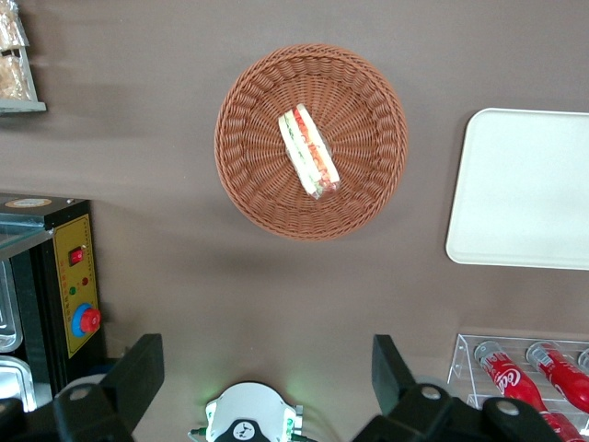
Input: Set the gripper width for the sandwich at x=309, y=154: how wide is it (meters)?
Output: 0.054 meters.
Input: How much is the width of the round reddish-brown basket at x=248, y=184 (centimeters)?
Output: 29.0 centimeters.
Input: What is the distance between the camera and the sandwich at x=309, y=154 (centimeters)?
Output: 50.5 centimeters.
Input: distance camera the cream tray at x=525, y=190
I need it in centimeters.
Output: 60.4 centimeters.
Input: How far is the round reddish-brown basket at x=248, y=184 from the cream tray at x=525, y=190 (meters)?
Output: 0.468 meters.
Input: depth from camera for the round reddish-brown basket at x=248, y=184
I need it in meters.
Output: 0.592 meters.
